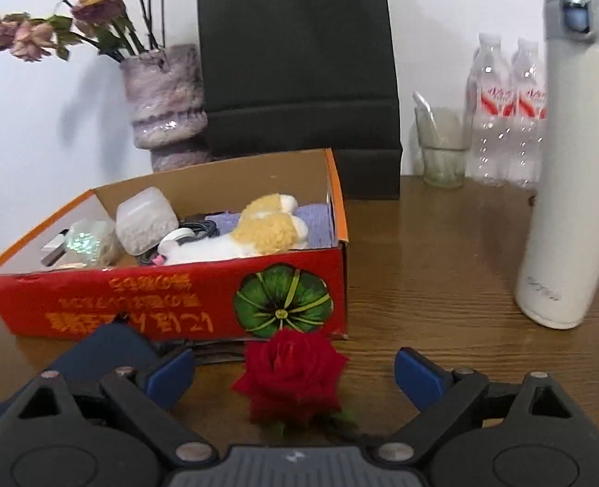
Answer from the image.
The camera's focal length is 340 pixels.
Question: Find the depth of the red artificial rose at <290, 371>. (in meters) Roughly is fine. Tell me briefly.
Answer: Seen from the camera, the red artificial rose at <290, 371> lies at a depth of 0.15m.

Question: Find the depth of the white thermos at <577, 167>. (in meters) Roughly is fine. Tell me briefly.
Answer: Seen from the camera, the white thermos at <577, 167> lies at a depth of 0.14m.

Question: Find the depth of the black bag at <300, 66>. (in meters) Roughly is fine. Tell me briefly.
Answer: Seen from the camera, the black bag at <300, 66> lies at a depth of 0.38m.

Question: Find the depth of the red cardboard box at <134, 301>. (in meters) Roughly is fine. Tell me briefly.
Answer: Seen from the camera, the red cardboard box at <134, 301> lies at a depth of 0.20m.

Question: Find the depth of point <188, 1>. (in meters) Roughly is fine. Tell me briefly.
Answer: Seen from the camera, point <188, 1> lies at a depth of 0.44m.

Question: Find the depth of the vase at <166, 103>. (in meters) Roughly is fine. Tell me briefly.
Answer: Seen from the camera, the vase at <166, 103> lies at a depth of 0.43m.

